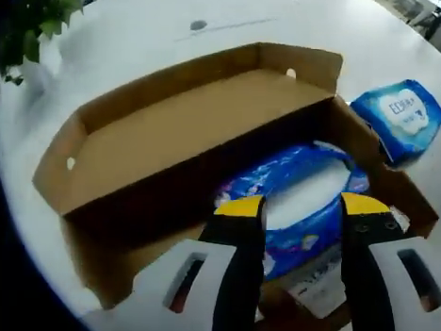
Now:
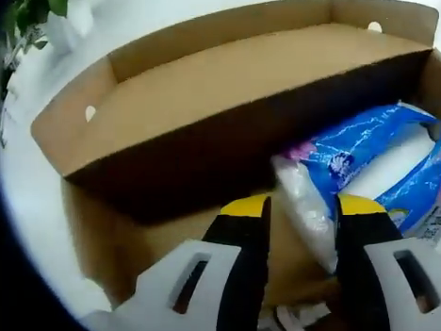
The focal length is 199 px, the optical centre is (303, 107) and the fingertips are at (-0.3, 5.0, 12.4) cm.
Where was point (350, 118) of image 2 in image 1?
[272, 157]
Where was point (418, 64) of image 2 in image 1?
[326, 109]
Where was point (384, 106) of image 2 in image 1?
[302, 145]
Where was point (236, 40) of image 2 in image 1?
[179, 93]
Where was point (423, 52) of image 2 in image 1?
[325, 100]
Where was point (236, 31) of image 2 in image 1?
[178, 86]
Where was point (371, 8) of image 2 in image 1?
[288, 56]
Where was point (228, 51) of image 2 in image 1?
[175, 103]
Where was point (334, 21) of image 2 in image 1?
[261, 67]
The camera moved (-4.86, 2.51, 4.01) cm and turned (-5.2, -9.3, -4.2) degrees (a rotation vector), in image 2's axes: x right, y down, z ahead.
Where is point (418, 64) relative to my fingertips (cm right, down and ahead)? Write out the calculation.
Match in image 1: (326, 109)
Lens distortion: too large to triangulate
Depth by eye ≈ 14.6 cm
Right of the camera ≈ 9.8 cm
Down from the camera ≈ -3.6 cm
From the fingertips = (right, down, depth) - fingertips = (9.8, -3.6, 14.6) - (-0.3, 5.0, 12.4) = (10.1, -8.6, 2.2) cm
Between the fingers? no
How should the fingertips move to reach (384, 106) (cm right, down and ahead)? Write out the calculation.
Match in image 1: (302, 145)
Lens distortion: too large to triangulate
Depth by eye ≈ 14.2 cm
Right of the camera ≈ 6.2 cm
Down from the camera ≈ -0.1 cm
From the fingertips = (right, down, depth) - fingertips = (6.2, -0.1, 14.2) - (-0.3, 5.0, 12.4) = (6.5, -5.1, 1.8) cm
Between the fingers? no
